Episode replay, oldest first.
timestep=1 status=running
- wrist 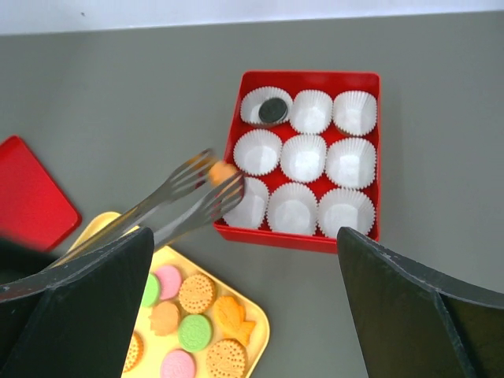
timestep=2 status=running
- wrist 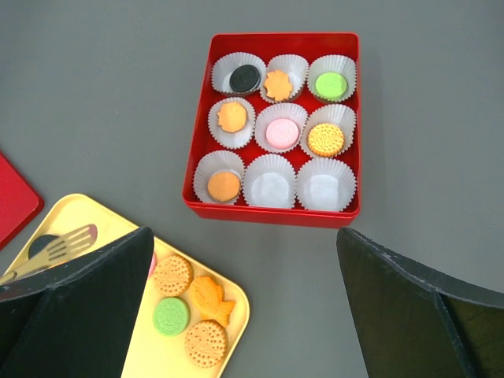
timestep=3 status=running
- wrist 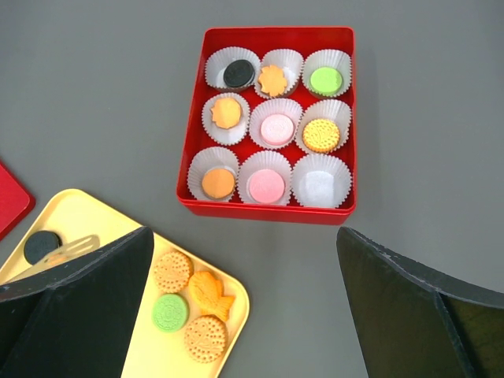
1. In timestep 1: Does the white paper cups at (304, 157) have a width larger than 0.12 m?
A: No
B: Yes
A
